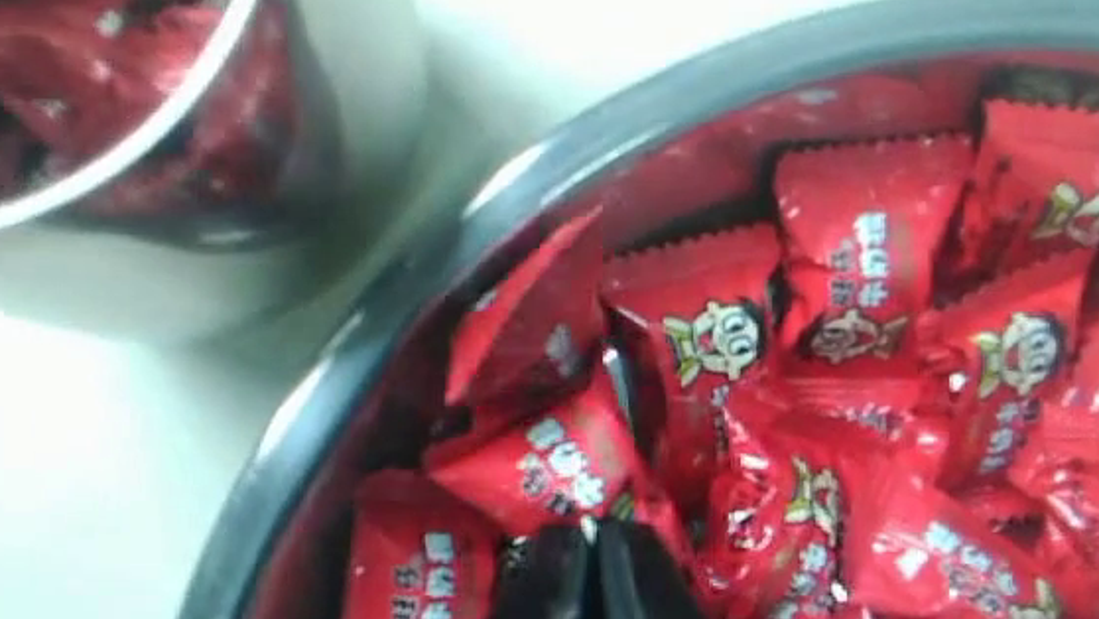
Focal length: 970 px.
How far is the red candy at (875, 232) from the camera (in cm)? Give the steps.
Physical span ≈ 3.5 cm
Endpoints: (872, 145), (881, 372)
Span in the image = √((881 − 872)² + (372 − 145)²) = 227 px
Depth = focal length × physical span / span in the image = 970 × 3.5 / 227 = 15.0 cm
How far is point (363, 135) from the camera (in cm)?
12.5
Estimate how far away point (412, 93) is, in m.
0.140
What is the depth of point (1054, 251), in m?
0.140
